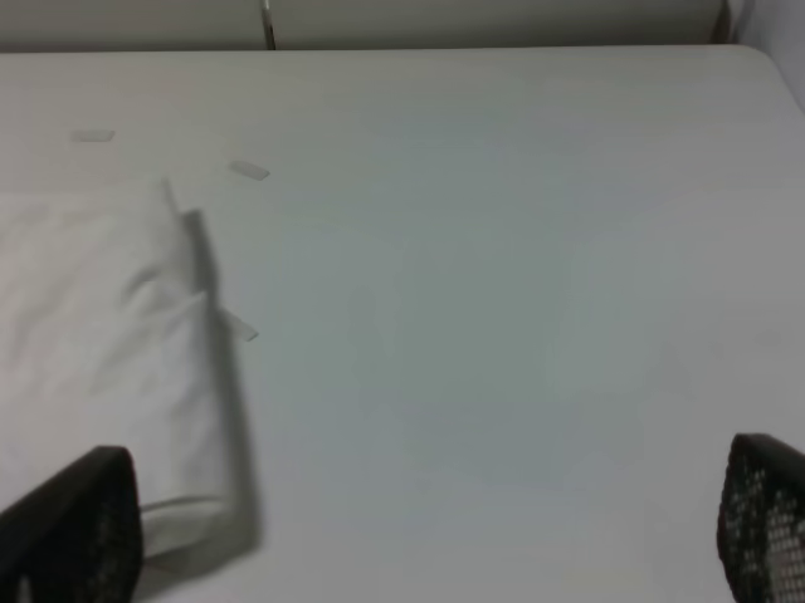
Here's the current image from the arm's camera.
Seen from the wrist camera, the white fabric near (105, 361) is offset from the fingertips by 167mm left.
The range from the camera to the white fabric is 424mm.
